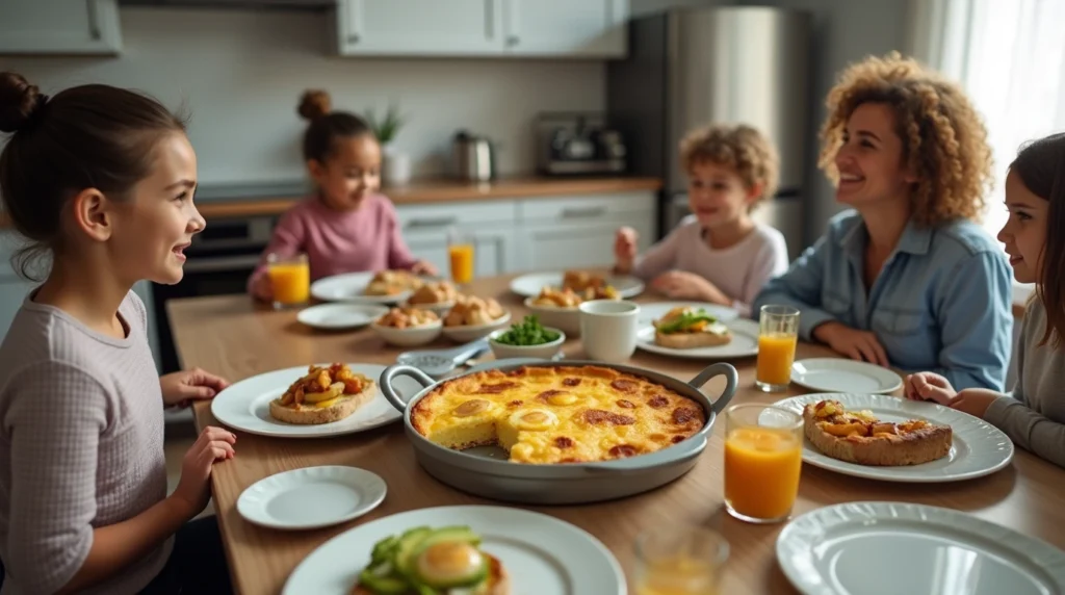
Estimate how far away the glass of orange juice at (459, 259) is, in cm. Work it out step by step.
Opposite edges: (460, 228), (460, 284)
Real span ~ 17.0 cm
Span in the image = 284 - 228 = 56 px
Focal length ~ 810 px
Depth = focal length * real span / span in the image = 810 * 17.0 / 56 = 245.9 cm
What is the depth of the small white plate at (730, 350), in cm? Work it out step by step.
Opposite edges: (636, 344), (758, 336)
Real span ~ 25.7 cm
Span in the image = sqrt((758 - 636)**2 + (344 - 336)**2) = 122 px
Depth = focal length * real span / span in the image = 810 * 25.7 / 122 = 170.6 cm
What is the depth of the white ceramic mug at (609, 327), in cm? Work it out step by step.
Opposite edges: (609, 299), (609, 363)
Real span ~ 12.5 cm
Span in the image = 363 - 299 = 64 px
Depth = focal length * real span / span in the image = 810 * 12.5 / 64 = 158.2 cm
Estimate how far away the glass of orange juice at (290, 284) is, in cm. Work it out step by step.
Opposite edges: (286, 255), (286, 306)
Real span ~ 14.1 cm
Span in the image = 306 - 255 = 51 px
Depth = focal length * real span / span in the image = 810 * 14.1 / 51 = 223.9 cm
